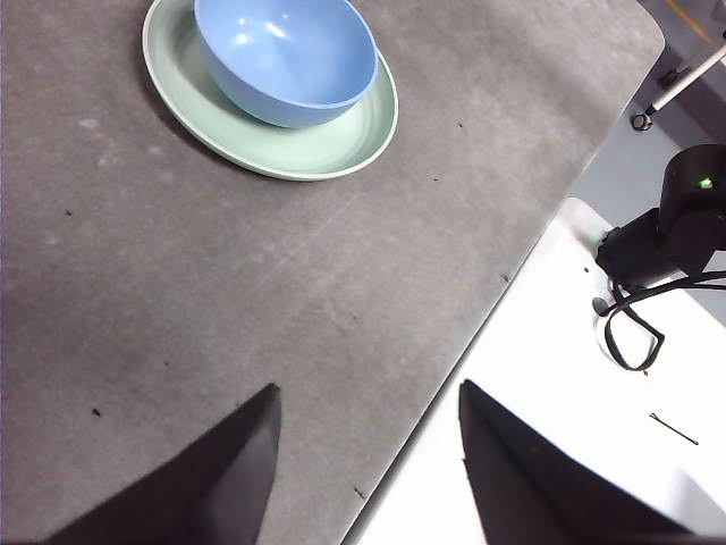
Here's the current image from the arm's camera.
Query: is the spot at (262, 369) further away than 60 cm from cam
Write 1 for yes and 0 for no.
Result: 0
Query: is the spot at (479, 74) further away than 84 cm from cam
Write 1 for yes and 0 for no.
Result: 0
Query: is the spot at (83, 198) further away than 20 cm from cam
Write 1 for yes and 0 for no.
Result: 1
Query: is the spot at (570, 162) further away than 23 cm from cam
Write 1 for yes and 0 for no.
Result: 1
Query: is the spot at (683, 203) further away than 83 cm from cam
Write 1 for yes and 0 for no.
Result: 0
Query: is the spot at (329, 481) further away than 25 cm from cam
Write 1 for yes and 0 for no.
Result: 1
